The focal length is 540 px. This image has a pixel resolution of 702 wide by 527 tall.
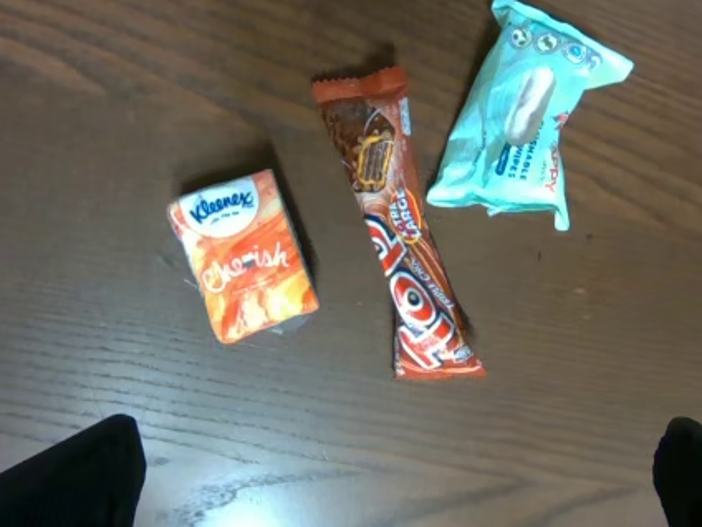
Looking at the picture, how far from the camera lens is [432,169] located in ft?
1.018

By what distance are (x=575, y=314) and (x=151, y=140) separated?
0.269m

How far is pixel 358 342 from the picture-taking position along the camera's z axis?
0.311 metres

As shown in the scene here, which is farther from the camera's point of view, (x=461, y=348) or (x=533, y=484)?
(x=533, y=484)

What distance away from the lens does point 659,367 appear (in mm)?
351

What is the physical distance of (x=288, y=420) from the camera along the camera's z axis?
1.009ft

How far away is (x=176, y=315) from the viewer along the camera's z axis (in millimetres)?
292

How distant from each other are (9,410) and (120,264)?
0.089m

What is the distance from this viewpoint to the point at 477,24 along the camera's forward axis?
0.308 m

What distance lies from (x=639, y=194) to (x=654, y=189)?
1.2 cm

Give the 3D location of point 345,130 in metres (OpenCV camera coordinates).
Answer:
(-0.002, -0.069, 0.280)

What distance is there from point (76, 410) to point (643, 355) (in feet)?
1.124

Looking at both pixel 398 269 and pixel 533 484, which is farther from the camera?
pixel 533 484

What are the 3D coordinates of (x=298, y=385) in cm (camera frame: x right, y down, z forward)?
(-2.8, 6.8, 30.7)

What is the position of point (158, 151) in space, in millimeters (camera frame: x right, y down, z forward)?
(-98, -57, 283)

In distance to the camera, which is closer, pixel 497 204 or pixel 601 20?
pixel 497 204

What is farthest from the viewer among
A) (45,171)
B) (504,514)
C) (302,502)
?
(504,514)

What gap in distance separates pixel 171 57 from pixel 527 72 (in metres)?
0.184

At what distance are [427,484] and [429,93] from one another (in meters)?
0.234

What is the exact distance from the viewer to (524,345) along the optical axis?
0.331 metres

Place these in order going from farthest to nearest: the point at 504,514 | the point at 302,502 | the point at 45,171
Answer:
the point at 504,514 → the point at 302,502 → the point at 45,171

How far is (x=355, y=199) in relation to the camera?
0.996 feet

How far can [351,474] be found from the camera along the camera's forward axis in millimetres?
317
